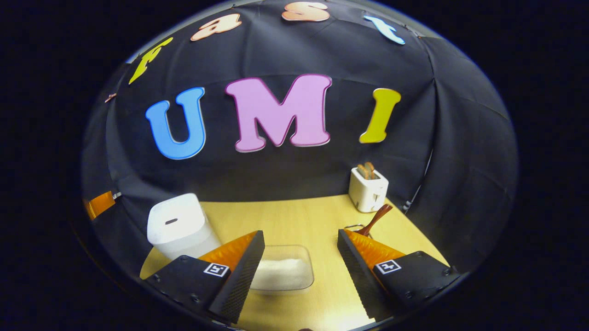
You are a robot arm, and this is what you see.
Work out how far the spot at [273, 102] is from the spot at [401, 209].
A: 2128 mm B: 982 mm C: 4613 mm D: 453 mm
B
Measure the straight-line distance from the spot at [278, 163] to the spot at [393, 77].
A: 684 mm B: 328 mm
A
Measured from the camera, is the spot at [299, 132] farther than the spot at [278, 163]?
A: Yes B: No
B
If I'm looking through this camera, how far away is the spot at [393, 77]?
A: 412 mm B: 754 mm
A
